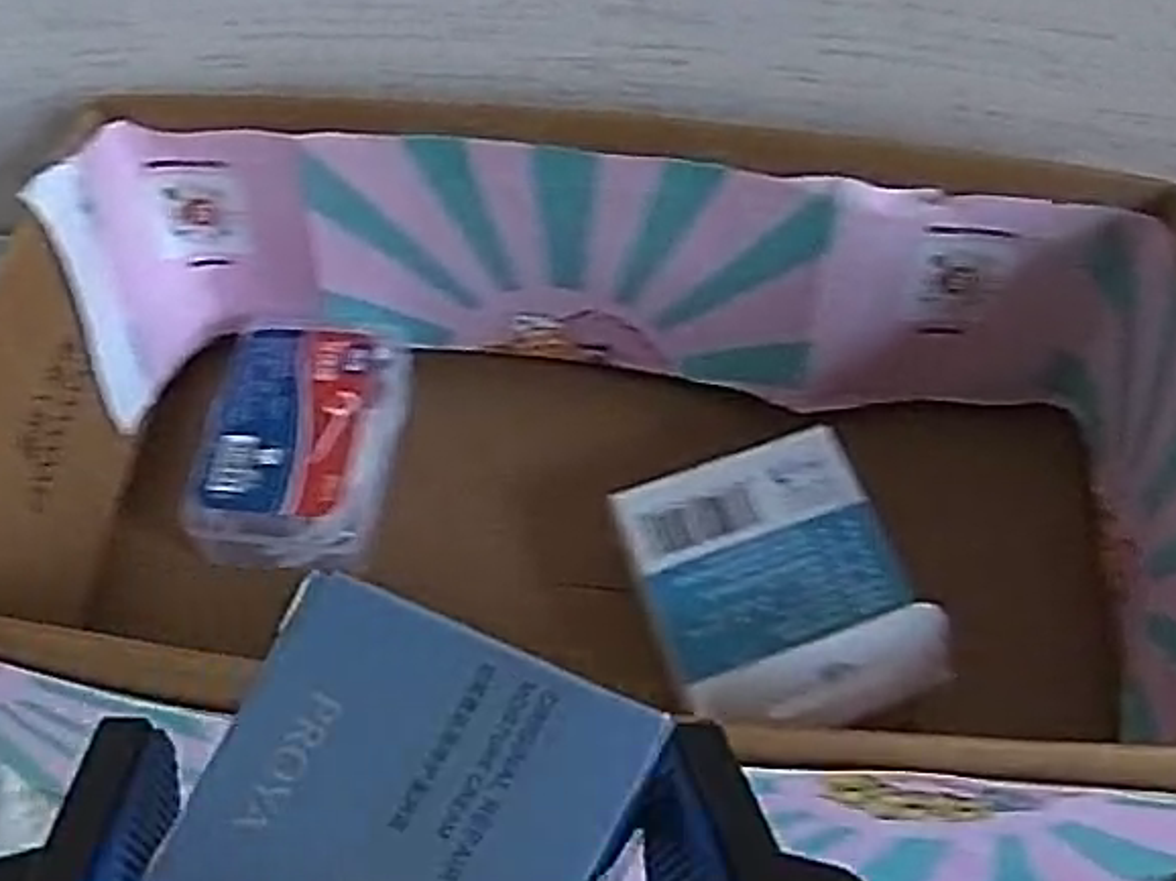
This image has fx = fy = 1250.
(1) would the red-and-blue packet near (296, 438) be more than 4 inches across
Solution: Nope
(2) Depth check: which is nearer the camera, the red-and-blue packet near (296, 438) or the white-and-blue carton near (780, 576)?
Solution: The white-and-blue carton
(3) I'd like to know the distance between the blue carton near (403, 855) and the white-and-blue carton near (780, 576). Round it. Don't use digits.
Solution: Nine inches
